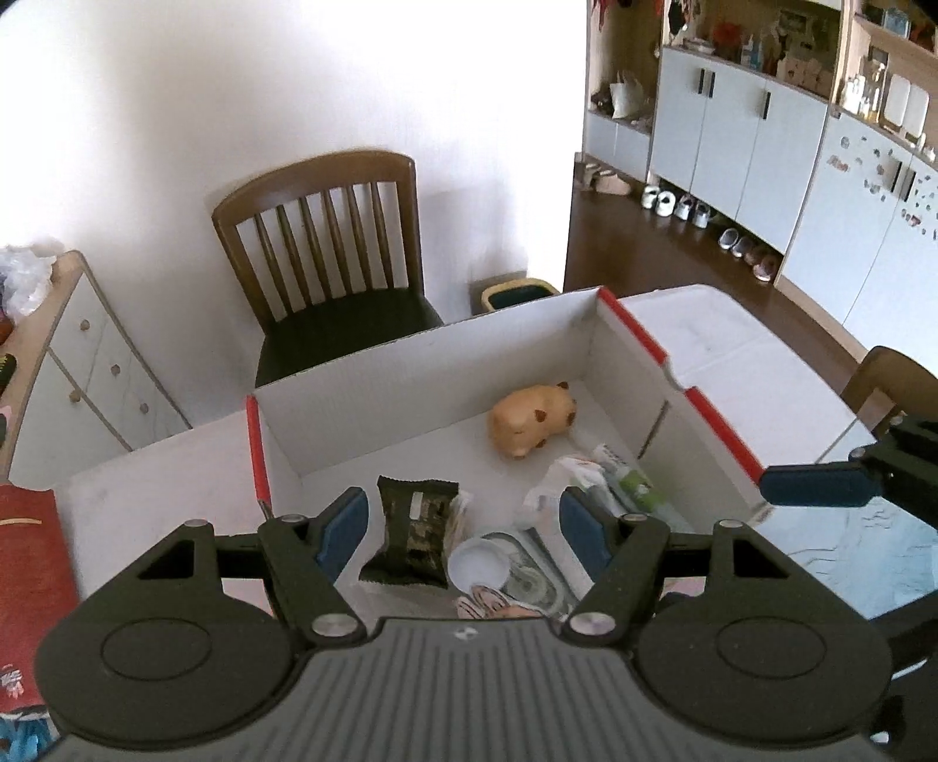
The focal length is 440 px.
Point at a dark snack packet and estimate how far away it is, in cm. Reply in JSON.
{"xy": [413, 530], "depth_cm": 26.7}
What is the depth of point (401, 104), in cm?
80.5
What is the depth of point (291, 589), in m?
0.069
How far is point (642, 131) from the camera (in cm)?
205.0
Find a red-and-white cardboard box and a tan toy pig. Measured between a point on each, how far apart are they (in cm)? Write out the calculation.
Red-and-white cardboard box: pixel (633, 327), depth ~ 30.1 cm
Tan toy pig: pixel (532, 421), depth ~ 32.4 cm
Gap in the image plane ~ 10.0 cm
Depth gap = 32.4 - 30.1 = 2.3 cm
Total distance = sqrt(gap in the image plane**2 + depth gap**2) = sqrt(10.0**2 + 2.3**2) = 10.3 cm
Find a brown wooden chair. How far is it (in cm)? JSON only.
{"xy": [329, 257], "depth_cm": 98.1}
